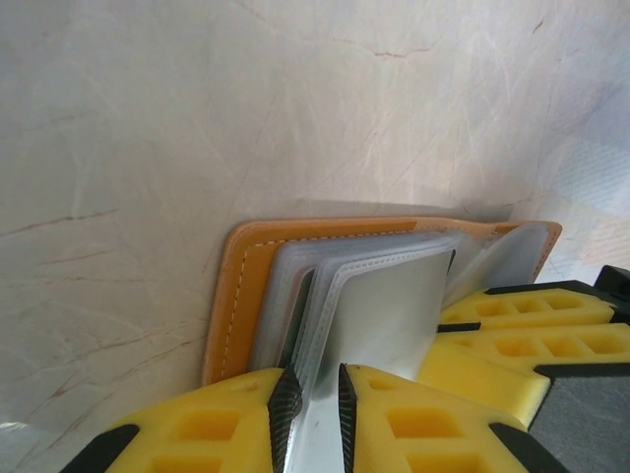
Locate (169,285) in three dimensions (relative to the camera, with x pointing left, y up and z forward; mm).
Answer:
(26, -9, 71)

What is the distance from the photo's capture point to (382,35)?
0.07m

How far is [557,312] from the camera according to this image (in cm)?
12.7

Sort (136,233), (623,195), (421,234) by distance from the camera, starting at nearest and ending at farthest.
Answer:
(136,233), (421,234), (623,195)

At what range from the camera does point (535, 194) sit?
165 mm

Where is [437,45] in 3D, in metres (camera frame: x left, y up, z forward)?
(-0.029, 0.043, 0.086)

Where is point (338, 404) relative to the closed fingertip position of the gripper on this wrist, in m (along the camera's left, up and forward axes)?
(-0.007, -0.009, 0.008)

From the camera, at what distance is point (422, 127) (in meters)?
0.10

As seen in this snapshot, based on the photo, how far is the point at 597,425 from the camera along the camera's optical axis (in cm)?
10.0

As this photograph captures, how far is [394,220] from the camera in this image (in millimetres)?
105

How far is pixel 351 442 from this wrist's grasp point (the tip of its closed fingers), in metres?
0.02

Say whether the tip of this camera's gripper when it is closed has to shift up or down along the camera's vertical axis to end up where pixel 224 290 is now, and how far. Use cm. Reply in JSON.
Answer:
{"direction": "up", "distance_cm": 2.5}

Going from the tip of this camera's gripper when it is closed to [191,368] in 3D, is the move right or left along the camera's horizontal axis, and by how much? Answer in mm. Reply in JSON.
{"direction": "left", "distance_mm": 26}

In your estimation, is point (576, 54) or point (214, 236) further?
point (576, 54)

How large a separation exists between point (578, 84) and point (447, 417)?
0.455 feet

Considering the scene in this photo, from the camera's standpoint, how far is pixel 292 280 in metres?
0.08

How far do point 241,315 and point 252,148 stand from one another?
0.116 feet

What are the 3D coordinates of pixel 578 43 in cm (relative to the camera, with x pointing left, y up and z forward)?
(-8.9, 6.4, 12.7)

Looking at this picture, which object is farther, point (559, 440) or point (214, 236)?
point (559, 440)

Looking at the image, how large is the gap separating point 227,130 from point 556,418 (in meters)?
0.11

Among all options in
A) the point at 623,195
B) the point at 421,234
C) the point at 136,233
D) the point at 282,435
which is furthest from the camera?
the point at 623,195

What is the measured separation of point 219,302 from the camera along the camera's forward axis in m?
0.08

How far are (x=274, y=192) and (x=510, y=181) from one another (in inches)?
4.17

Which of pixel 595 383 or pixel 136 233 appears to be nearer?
pixel 136 233

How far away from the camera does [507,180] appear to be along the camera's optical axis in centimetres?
14.1

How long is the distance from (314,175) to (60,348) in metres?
0.06

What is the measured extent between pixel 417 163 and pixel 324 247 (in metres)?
0.04
